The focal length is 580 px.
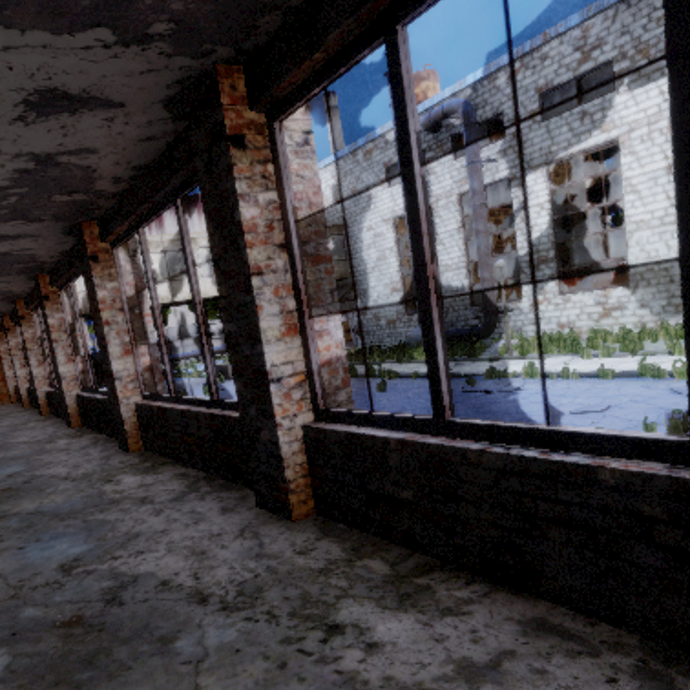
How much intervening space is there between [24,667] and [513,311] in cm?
2595

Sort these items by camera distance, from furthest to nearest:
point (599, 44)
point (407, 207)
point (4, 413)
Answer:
point (599, 44)
point (4, 413)
point (407, 207)

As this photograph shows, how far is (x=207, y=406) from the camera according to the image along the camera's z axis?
19.7 ft

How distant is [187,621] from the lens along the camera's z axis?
9.43 ft

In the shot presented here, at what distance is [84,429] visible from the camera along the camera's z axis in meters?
11.0

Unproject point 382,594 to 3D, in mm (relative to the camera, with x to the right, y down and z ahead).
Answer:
(188, 1307, 2962)

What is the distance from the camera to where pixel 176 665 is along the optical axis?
2476mm

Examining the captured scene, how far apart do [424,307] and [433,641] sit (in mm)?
1674

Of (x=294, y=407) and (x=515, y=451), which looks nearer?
(x=515, y=451)

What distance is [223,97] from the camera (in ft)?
13.3

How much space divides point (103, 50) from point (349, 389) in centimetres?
275

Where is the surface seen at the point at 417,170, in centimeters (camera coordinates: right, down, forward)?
(34, -87, 319)

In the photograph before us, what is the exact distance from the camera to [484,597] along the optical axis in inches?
111

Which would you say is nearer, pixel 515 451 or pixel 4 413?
pixel 515 451

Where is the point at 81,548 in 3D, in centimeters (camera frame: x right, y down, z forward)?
(-206, 159, 419)

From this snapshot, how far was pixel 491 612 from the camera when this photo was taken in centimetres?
268

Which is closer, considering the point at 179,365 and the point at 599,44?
the point at 599,44

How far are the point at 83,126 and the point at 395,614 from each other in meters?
4.18

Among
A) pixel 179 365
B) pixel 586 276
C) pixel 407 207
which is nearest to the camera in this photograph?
pixel 407 207

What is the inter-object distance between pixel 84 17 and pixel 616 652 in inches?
153

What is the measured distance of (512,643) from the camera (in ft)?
7.95

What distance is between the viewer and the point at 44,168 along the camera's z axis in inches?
208

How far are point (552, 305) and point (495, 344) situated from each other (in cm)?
280
